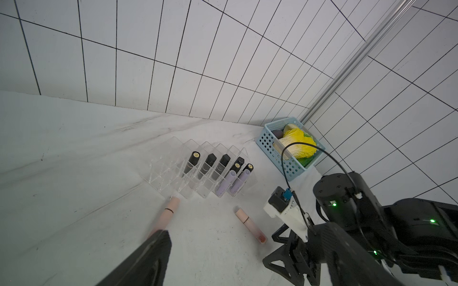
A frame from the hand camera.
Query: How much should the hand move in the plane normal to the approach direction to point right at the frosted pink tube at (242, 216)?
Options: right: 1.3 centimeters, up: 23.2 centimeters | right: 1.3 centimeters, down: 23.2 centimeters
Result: right: 1.3 centimeters, down: 23.2 centimeters
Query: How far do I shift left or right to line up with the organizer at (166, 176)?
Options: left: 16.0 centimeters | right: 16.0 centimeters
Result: left: 16.0 centimeters
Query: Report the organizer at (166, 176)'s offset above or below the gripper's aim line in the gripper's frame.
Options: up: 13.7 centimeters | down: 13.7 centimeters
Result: down: 13.7 centimeters
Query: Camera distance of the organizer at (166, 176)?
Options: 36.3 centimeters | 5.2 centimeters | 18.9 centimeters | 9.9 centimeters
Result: 36.3 centimeters
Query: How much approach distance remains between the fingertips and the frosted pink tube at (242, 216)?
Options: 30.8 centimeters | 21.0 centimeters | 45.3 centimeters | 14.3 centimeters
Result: 21.0 centimeters
